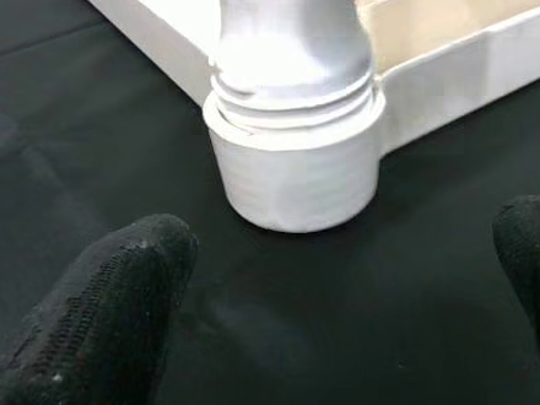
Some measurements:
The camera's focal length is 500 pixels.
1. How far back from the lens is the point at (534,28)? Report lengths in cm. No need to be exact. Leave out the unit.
20
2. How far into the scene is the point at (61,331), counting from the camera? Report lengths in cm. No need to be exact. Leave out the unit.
7
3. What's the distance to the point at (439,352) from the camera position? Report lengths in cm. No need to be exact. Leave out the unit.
13
